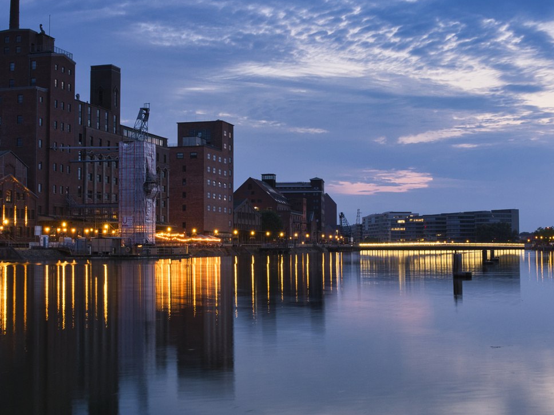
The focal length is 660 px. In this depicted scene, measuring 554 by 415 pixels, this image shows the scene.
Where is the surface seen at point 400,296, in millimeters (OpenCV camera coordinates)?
(6713, 4846, 35601)

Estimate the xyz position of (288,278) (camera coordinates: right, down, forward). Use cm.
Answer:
(101, 596, 5539)

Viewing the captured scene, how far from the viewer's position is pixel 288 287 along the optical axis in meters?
42.5

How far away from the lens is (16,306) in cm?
2828

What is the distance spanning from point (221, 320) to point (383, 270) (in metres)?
48.4

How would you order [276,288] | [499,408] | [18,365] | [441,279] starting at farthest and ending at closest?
[441,279] → [276,288] → [18,365] → [499,408]

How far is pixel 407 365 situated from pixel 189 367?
509 centimetres

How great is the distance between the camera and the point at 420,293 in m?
37.5

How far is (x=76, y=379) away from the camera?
45.0 feet

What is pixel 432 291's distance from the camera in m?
38.8

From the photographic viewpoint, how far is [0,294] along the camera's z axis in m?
34.7

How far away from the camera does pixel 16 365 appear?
49.7 feet

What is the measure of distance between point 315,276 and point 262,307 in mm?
28427

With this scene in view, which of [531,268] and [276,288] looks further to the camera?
[531,268]

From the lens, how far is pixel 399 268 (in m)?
73.5

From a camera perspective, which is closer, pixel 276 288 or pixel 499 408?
pixel 499 408

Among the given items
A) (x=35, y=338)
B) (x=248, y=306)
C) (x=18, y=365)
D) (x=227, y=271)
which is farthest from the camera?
(x=227, y=271)

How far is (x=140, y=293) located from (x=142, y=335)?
15.7 metres

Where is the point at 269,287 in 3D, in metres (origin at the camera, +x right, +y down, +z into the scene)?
(-0.44, 5.17, 42.32)

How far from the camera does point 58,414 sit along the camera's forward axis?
11.0 m

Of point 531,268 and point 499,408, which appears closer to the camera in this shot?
point 499,408

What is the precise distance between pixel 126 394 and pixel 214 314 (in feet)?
43.6

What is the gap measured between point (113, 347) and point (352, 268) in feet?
198
